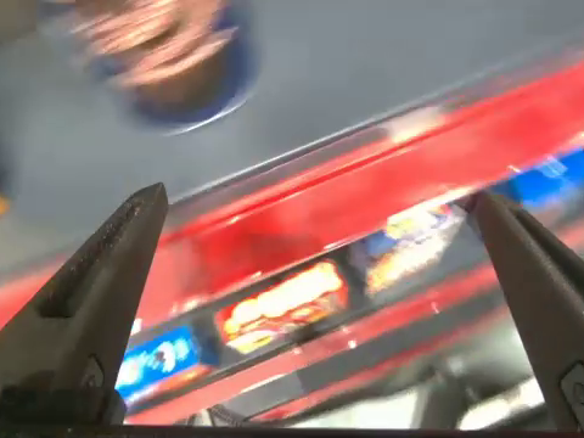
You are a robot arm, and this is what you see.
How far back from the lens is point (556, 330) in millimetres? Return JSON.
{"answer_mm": 85}
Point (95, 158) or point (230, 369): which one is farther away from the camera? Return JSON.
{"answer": "point (230, 369)"}
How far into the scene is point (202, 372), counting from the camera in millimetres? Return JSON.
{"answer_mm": 464}
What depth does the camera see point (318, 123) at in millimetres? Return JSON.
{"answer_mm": 163}
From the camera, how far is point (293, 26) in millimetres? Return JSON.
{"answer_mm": 184}
